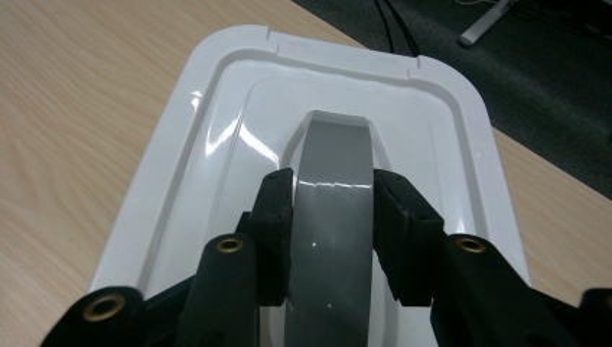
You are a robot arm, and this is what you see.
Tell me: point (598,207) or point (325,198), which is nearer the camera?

Point (325,198) is closest.

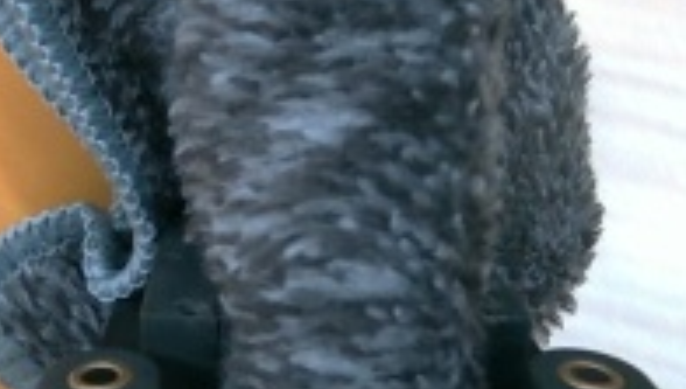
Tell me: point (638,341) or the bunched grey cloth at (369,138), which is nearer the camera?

The bunched grey cloth at (369,138) is closest.

